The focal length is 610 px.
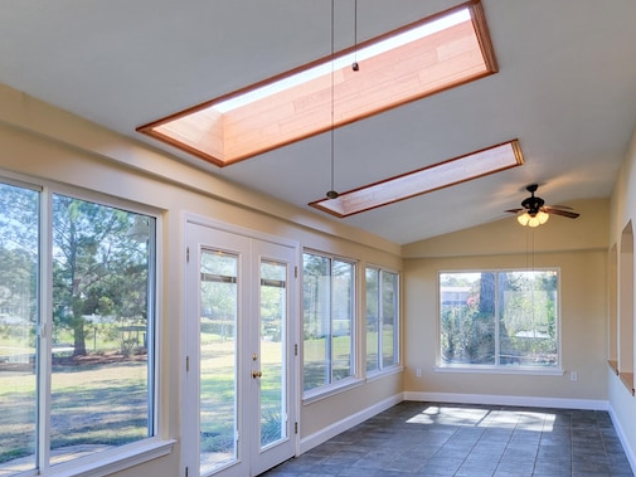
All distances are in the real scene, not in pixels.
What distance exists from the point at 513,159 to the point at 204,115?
3099 mm

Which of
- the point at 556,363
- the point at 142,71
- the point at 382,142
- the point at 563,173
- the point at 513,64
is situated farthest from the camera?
the point at 556,363

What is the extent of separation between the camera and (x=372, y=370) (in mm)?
8001

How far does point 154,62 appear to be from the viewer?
2.93m

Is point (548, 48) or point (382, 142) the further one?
point (382, 142)

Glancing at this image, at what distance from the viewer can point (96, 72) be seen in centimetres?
292

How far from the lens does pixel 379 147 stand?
15.2 feet

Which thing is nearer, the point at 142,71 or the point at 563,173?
the point at 142,71

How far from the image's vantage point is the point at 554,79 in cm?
391

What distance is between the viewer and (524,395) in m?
8.50

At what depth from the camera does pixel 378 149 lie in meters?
4.67

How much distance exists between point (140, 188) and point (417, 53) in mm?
1895

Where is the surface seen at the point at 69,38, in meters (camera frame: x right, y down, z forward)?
(-1.03, -0.83, 2.62)

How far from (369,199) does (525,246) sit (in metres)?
3.17

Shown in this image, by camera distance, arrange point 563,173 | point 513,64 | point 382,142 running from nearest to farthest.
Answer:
point 513,64
point 382,142
point 563,173

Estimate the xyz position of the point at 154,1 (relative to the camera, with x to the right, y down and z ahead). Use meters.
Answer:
(-0.65, -0.94, 2.49)

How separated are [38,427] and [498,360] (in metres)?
6.99

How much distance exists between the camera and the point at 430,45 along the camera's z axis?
3733 millimetres

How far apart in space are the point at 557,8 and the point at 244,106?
2134 millimetres

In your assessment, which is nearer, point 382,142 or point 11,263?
point 11,263

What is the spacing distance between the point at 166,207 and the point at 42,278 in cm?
109

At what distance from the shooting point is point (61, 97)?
3.07 metres

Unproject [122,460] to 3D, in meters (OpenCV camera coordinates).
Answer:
(-1.12, 1.27, 3.49)
